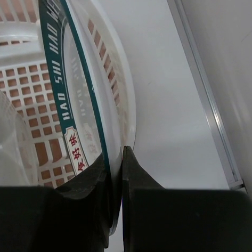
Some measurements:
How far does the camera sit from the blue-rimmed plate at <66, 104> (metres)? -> 0.193
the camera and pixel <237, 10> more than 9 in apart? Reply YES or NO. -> YES
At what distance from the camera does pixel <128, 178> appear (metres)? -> 0.087
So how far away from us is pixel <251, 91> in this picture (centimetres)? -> 44.1
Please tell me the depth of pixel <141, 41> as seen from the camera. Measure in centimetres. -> 48.8
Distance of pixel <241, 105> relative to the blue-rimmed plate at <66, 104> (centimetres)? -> 42.6
